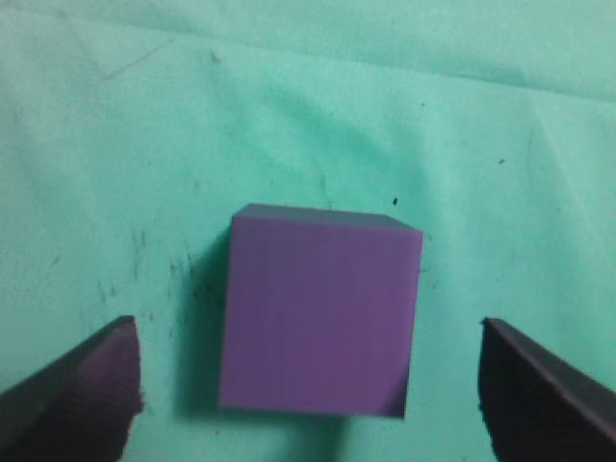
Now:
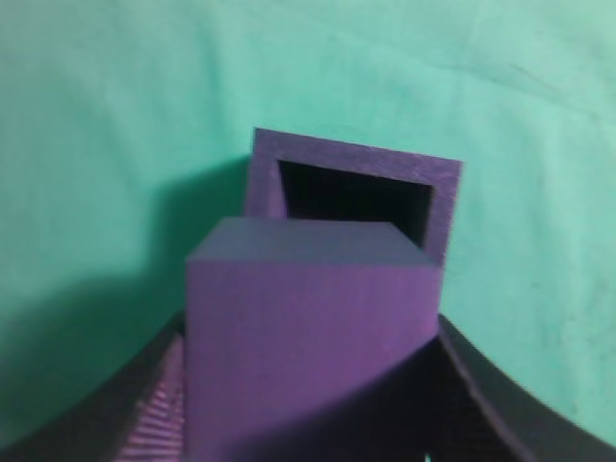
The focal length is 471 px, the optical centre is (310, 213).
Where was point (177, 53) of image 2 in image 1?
out of view
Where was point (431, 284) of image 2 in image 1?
moved
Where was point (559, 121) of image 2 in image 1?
[21, 31]
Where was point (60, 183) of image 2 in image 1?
out of view
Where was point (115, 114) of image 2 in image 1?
out of view
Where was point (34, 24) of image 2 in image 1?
out of view
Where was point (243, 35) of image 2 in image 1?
out of view
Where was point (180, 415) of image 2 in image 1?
on the gripper
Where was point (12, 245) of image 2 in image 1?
out of view
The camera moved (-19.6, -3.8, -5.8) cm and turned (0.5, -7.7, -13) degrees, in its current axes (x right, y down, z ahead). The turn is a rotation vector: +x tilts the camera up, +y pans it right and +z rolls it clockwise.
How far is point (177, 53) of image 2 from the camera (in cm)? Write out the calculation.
Match in image 1: out of view, so can't triangulate
Depth by eye ≈ 26.8 cm
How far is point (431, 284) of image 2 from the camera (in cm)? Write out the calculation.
Match in image 1: it moved, so can't triangulate
Depth by eye ≈ 10.4 cm
